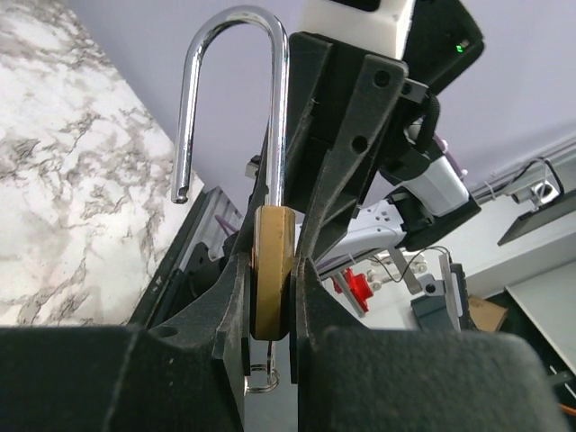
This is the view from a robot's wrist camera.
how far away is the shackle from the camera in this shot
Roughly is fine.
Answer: 0.14m
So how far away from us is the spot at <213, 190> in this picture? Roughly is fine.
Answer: 0.77m
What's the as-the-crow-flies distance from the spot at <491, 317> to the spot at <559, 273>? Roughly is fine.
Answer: 0.66m
